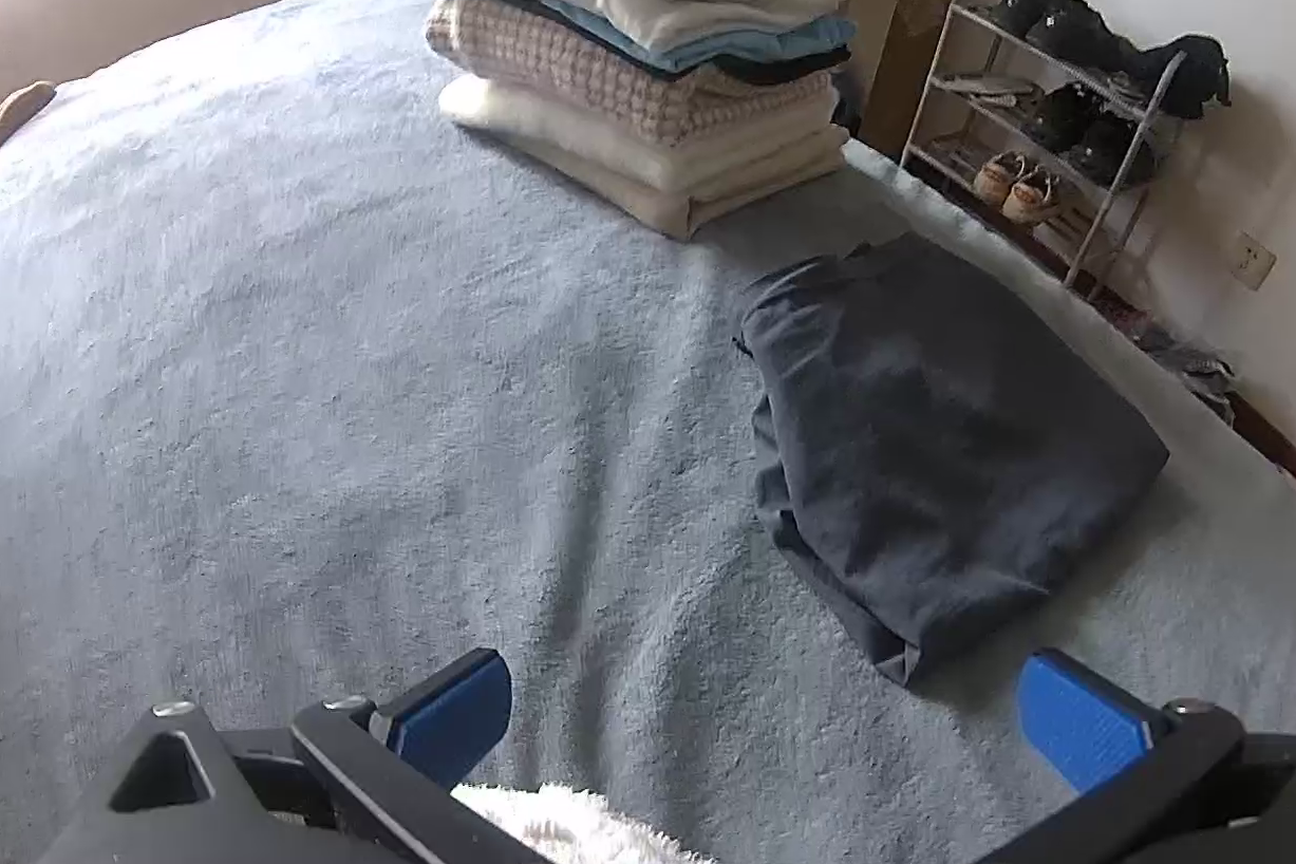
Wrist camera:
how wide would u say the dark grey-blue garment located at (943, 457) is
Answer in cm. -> about 24.5 cm
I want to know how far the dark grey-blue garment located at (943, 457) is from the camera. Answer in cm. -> about 42.4 cm
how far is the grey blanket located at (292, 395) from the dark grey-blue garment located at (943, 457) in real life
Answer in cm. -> about 38.5 cm
